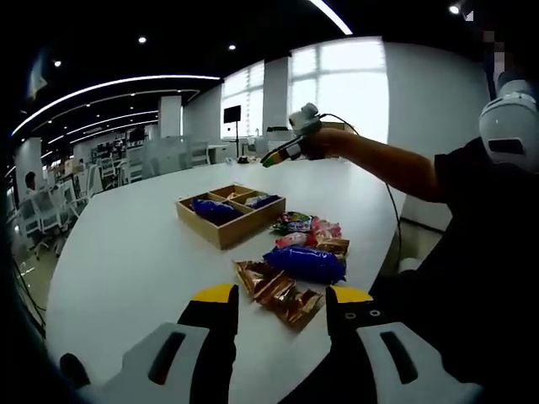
camera-to-box at (x=225, y=236) distance = 30.4cm.
the blue packet at (x=307, y=264) range from camera = 22.8cm.
the blue packet at (x=307, y=264) grip opening = 4.6cm.
